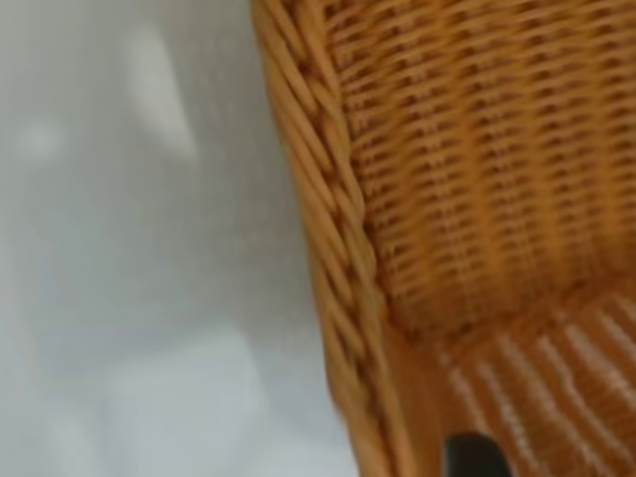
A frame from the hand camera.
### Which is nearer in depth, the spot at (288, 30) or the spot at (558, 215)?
The spot at (288, 30).

